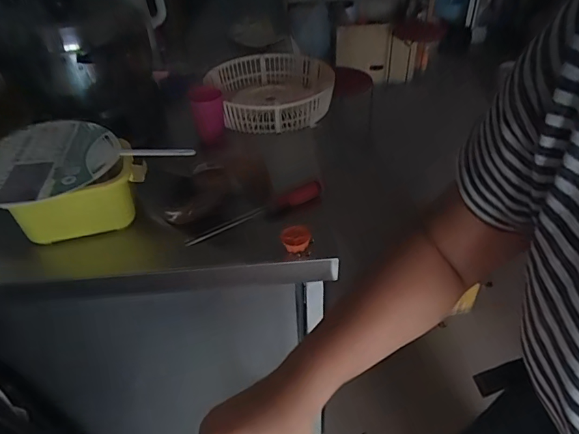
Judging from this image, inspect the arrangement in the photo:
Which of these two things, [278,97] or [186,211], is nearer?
[186,211]

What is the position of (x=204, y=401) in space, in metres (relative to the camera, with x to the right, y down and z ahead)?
(-0.205, 0.446, 1.038)

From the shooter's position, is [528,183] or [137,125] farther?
[137,125]

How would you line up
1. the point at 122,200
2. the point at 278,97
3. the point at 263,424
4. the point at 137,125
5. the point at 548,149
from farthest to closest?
the point at 278,97 → the point at 137,125 → the point at 122,200 → the point at 263,424 → the point at 548,149

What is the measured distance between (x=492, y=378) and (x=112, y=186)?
626 millimetres

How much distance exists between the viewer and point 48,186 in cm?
58.7

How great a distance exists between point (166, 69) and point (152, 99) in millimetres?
267

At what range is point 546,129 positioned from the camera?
0.826 feet

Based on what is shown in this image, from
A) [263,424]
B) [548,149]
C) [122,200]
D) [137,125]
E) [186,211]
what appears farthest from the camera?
[137,125]

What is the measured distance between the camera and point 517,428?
647 millimetres

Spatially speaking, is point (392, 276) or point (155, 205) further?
point (155, 205)

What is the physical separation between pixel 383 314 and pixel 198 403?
31.91 inches

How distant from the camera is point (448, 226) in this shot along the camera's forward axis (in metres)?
0.371

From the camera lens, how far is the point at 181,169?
0.717 m

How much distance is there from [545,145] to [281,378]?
0.794ft

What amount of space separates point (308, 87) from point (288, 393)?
872 millimetres

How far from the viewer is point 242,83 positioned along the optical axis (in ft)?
3.611

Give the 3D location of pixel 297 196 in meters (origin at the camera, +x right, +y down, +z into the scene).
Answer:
(0.013, -0.033, 0.711)

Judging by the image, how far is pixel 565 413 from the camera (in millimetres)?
258

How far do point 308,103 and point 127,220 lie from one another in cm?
43.1

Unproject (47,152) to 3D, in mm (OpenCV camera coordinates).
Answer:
(-367, -98, 652)

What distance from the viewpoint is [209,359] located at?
97.6cm

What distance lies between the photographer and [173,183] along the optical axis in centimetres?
71.5
